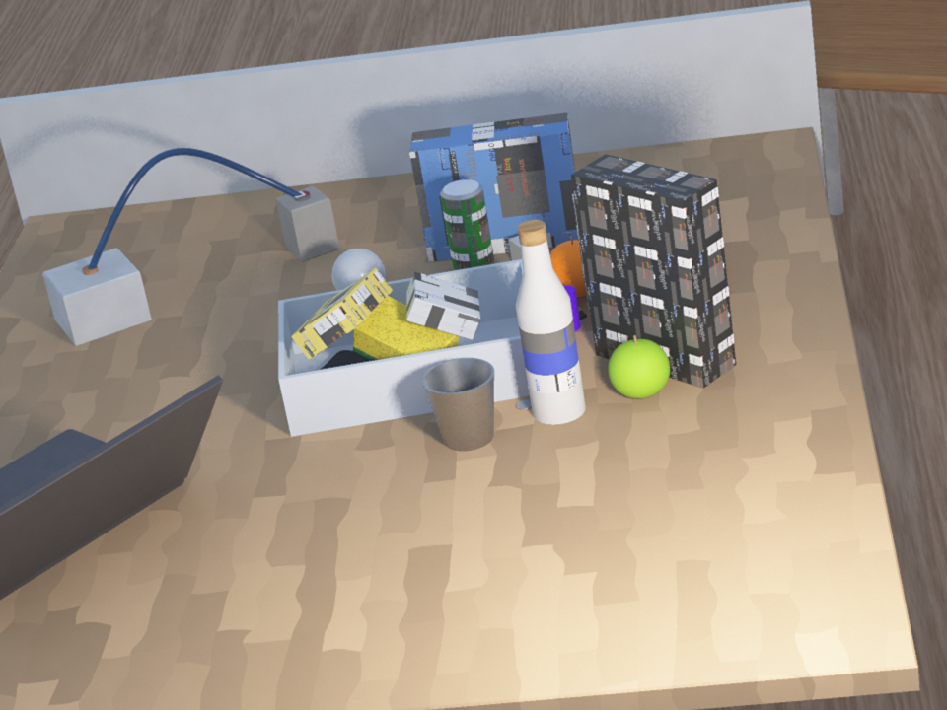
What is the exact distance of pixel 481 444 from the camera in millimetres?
2500

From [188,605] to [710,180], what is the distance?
2.369 feet

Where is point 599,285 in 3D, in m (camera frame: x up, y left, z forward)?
(0.079, -0.143, 2.587)

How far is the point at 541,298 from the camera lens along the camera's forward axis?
2.454 metres

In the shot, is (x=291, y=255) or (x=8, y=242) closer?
(x=291, y=255)

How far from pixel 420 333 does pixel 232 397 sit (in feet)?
0.805

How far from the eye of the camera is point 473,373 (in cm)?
252.2

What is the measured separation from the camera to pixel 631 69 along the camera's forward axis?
122.14 inches

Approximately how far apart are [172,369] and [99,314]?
15.3 cm

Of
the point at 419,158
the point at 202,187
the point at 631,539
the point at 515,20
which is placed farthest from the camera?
the point at 515,20

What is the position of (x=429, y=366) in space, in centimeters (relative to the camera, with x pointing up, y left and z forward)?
(-1.3, 4.9, 255.9)

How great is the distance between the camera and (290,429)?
2582 mm

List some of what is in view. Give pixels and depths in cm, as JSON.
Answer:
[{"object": "bottle", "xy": [546, 332], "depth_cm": 246.7}]

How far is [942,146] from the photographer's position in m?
4.498

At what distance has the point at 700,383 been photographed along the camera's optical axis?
254.1cm

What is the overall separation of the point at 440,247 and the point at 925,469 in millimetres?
980

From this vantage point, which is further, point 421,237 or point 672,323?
point 421,237

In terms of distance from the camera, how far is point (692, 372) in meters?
2.542
